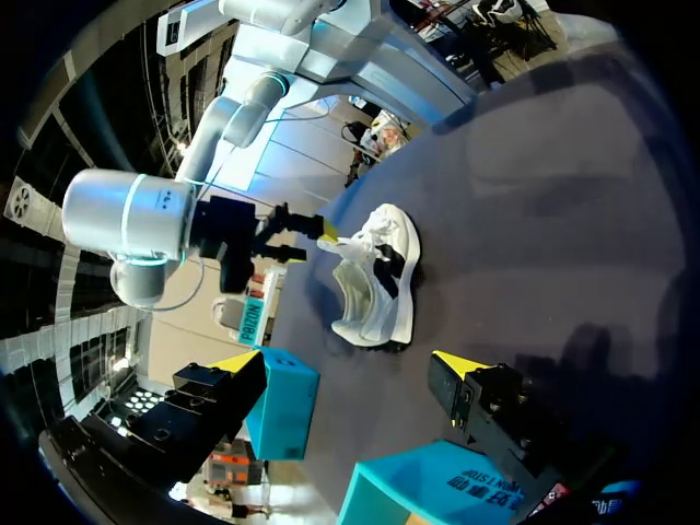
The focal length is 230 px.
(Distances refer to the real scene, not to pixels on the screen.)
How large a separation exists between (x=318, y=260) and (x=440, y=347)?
617mm

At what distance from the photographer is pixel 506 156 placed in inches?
10.88

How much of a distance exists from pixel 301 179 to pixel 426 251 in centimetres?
242.1

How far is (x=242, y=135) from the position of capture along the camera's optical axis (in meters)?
0.508

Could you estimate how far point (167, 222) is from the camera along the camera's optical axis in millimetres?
186

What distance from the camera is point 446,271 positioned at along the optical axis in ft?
1.124

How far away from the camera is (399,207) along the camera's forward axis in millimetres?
506

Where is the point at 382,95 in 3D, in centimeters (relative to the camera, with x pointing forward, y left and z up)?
(69.3, -13.0, 65.5)

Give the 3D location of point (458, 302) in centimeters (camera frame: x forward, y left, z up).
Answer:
(30.5, -16.0, -5.0)

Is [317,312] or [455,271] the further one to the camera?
[317,312]

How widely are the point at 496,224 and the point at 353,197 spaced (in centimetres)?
53.6

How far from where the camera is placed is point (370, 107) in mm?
2267

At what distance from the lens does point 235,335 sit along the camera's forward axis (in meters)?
1.829

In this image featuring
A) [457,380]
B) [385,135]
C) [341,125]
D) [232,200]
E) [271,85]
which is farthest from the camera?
[341,125]

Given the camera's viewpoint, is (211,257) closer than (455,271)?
Yes

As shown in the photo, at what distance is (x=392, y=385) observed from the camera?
14.21 inches

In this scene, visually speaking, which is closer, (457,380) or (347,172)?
(457,380)

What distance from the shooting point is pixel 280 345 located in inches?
38.46

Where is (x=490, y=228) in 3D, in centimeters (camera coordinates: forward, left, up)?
(28.8, -20.8, 5.8)

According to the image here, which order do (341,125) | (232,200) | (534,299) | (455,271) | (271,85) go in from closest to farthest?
(534,299) < (232,200) < (455,271) < (271,85) < (341,125)

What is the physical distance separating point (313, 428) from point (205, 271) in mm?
2138

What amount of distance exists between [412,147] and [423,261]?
1.089 feet

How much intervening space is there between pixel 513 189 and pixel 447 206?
0.432 ft
